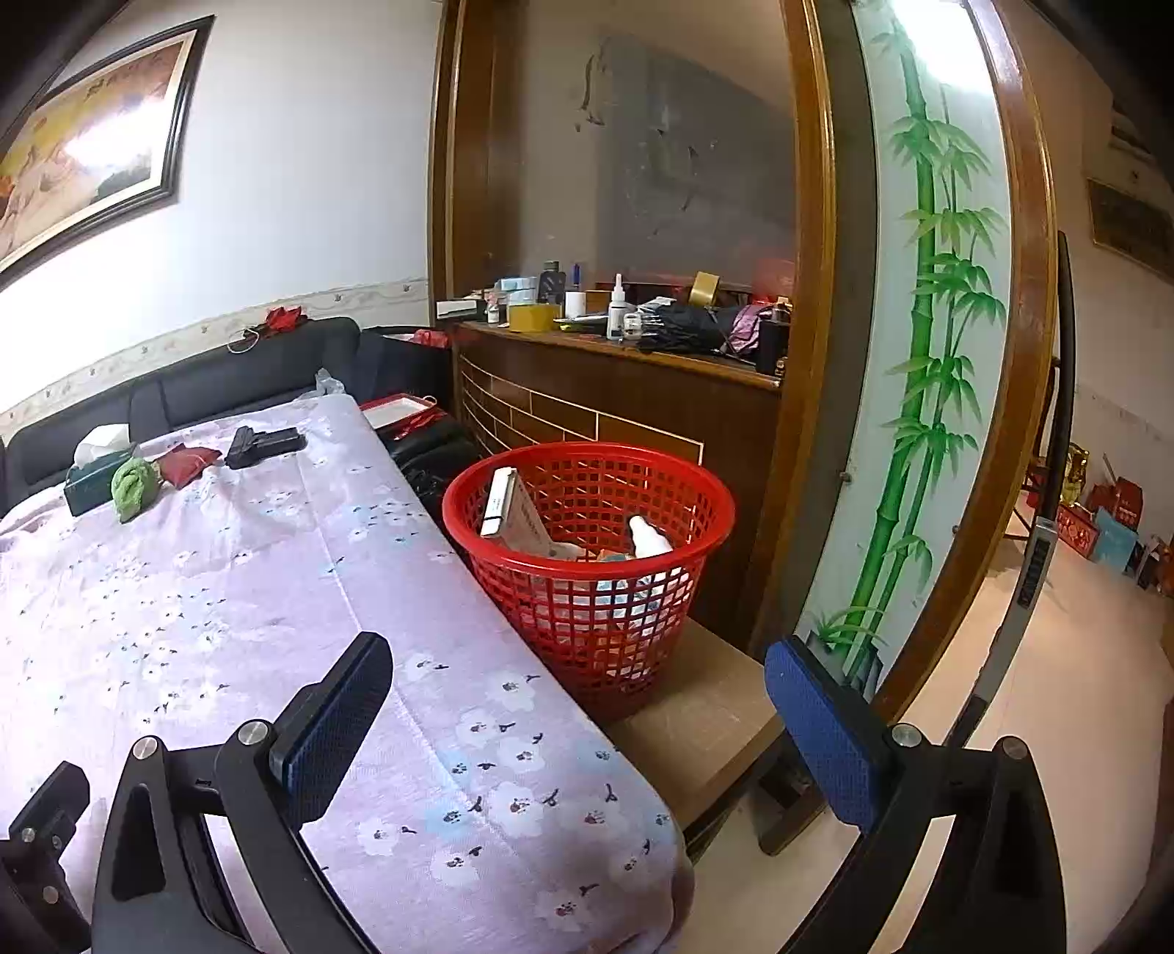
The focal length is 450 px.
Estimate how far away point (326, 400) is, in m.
0.716
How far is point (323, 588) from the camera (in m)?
0.272
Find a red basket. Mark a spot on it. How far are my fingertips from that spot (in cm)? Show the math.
Where the fingertips would meet: at (582, 631), depth ~ 12.9 cm
Red basket: at (601, 624), depth ~ 27.9 cm
Ahead = object depth - fingertip depth = 27.9 - 12.9 = 15.0 cm
Right of the fingertips ~ 1.3 cm
Down from the fingertips ~ 3.7 cm
Total distance = sqrt(ahead**2 + right**2 + down**2) = sqrt(15.0**2 + 1.3**2 + 3.7**2) = 15.5 cm
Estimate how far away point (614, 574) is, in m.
0.239
